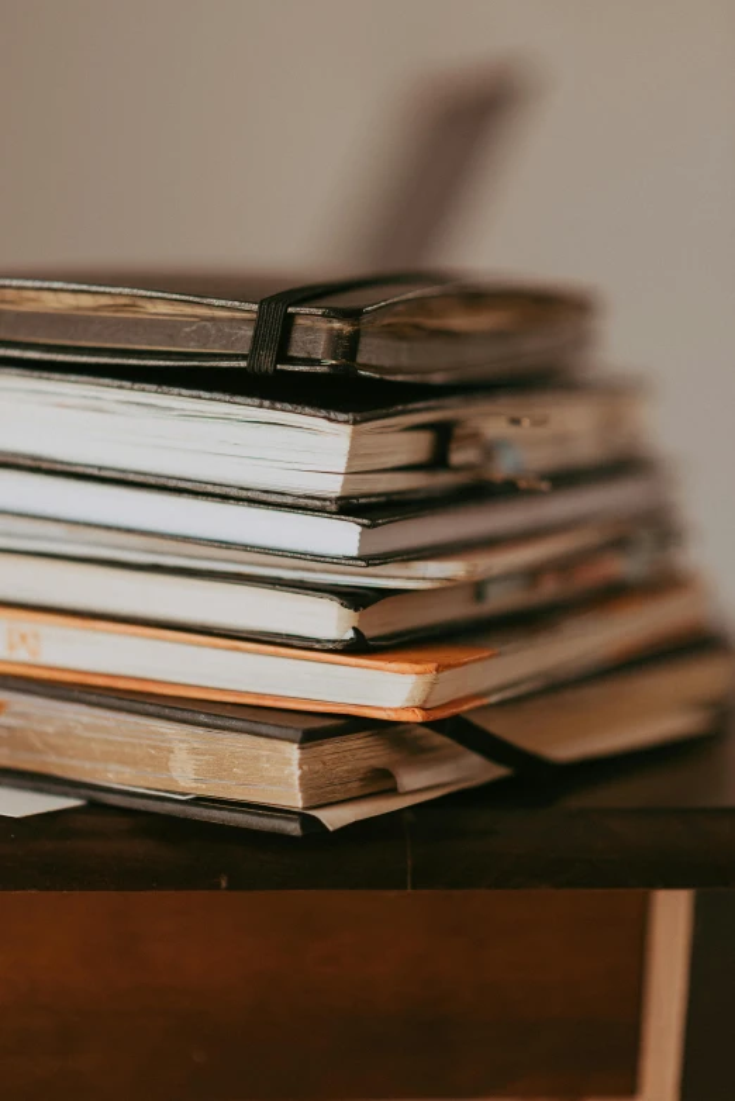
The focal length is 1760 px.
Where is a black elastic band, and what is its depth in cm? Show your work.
Pixel: (304, 294)
Edge pixels: (251, 340), (445, 273)
Apparent span = √((445 − 251)² + (340 − 273)²) = 205 px
Actual span ≈ 5.5 cm
Depth = focal length × actual span ÷ apparent span = 1760 × 5.5 ÷ 205 = 47.2 cm
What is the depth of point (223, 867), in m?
0.470
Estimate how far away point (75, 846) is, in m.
0.474
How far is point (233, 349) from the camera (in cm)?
47.7
